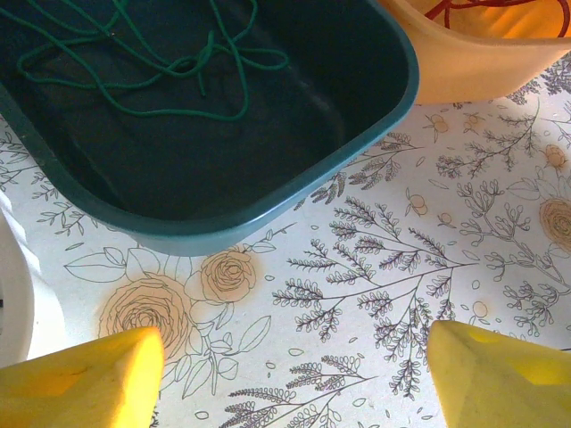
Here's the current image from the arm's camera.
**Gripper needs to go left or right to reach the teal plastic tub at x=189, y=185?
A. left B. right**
A. left

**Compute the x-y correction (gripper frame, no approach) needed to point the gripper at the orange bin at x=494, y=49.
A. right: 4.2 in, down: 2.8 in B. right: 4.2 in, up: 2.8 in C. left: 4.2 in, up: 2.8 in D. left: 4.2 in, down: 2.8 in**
B. right: 4.2 in, up: 2.8 in

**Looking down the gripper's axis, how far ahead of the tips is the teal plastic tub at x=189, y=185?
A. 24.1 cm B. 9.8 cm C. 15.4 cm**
B. 9.8 cm

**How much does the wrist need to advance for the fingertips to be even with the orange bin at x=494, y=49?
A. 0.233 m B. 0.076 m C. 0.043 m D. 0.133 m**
D. 0.133 m

